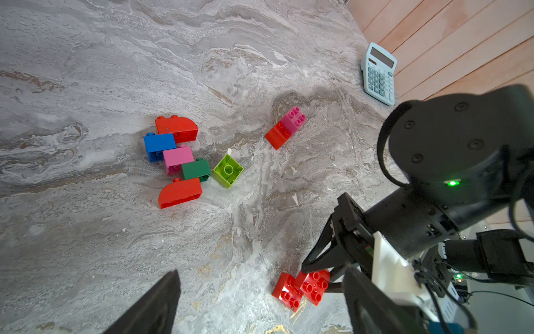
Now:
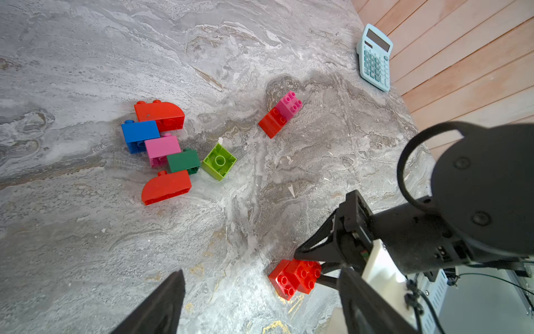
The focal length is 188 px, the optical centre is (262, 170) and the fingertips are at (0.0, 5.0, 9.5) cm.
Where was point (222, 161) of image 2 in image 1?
[231, 170]
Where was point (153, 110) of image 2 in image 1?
[170, 124]
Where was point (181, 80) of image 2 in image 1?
[196, 97]
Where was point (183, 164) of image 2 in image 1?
[195, 172]
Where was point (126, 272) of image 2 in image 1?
[141, 268]
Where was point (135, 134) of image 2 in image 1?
[154, 144]
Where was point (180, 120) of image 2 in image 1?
[194, 133]
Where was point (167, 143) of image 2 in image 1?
[182, 153]
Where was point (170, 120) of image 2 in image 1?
[185, 133]
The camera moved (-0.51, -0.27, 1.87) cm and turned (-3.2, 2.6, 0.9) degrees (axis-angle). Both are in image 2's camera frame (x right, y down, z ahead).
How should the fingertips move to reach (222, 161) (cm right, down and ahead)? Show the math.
Match in image 1: (231, 170)
Lens distortion: small
Corrected for the turn = (231, 170) rotated by (3.2, -2.6, -0.9) degrees = (222, 160)
Disparity in y = 160 − 161 = -1 px, too small to triangulate
Estimated depth ≈ 23.9 cm
Right of the camera = (x − centre x) × depth ÷ focal length = (222 − 262) × 23.9 ÷ 188 = -5.1 cm
Down from the camera = (y − centre y) × depth ÷ focal length = (161 − 170) × 23.9 ÷ 188 = -1.1 cm
Offset = (right, down, depth) − fingertips = (-5.1, -1.1, 23.9) − (0.0, 5.0, 9.5) = (-5.1, -6.1, 14.4) cm
Is that point where the fingertips would close? no
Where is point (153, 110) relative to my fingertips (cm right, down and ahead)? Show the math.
Match in image 1: (170, 124)
Lens distortion: small
Corrected for the turn = (170, 124) rotated by (3.2, -2.6, -0.9) degrees = (157, 113)
Disparity in x = 157 − 153 = 4 px, too small to triangulate
Estimated depth ≈ 20.5 cm
Right of the camera ≈ -11.9 cm
Down from the camera ≈ -6.2 cm
Offset = (right, down, depth) − fingertips = (-11.9, -6.2, 20.5) − (0.0, 5.0, 9.5) = (-11.9, -11.2, 11.0) cm
Is that point where the fingertips would close? no
